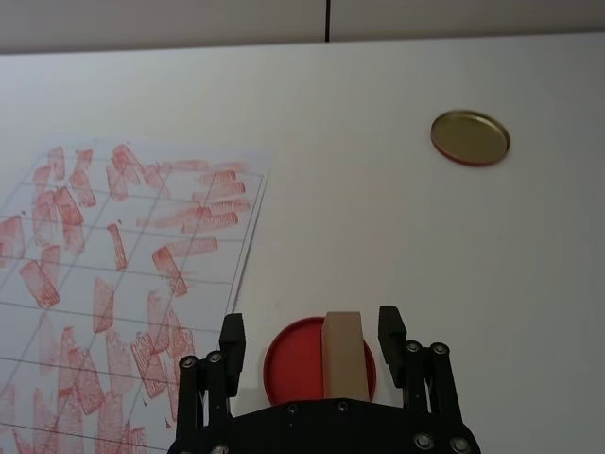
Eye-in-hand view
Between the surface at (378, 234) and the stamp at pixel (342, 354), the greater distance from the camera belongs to the surface at (378, 234).
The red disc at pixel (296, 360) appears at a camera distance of 22 cm.
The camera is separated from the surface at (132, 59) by 39 cm.
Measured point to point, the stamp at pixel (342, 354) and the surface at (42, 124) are 33 cm apart.
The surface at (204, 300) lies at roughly 25 cm from the camera.
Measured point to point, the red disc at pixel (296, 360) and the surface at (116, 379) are 11 cm apart.
